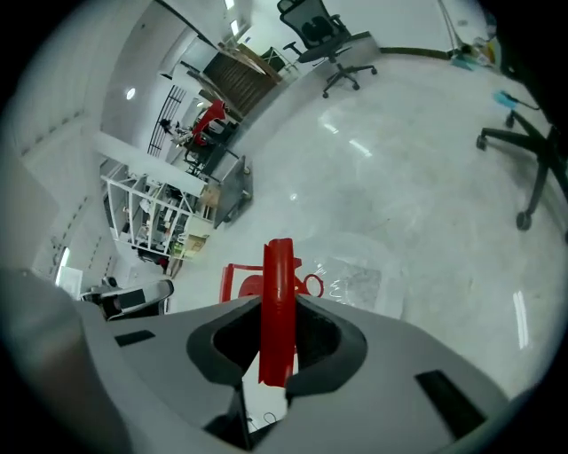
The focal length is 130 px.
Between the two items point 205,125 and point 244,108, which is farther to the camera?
point 244,108

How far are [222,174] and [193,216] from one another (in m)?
0.884

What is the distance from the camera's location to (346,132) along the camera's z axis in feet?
2.520

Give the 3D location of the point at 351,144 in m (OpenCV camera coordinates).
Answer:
(0.453, -0.544, 0.716)

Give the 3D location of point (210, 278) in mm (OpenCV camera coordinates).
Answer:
(-916, 651, 1590)

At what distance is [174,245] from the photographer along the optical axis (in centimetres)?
285.6

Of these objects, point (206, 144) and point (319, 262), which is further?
point (206, 144)

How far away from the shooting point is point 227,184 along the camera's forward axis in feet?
5.524

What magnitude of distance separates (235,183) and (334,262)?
1355mm

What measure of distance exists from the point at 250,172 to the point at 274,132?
0.700 m

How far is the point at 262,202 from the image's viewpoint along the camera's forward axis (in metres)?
1.239

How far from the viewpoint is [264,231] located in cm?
106.5

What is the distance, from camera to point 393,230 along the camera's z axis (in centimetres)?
44.8

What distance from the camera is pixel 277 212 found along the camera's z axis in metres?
1.027

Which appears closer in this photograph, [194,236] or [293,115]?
[293,115]

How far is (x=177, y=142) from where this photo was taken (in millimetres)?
2292

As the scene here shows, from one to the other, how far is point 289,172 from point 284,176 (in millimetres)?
63

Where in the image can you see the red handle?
(278, 262)
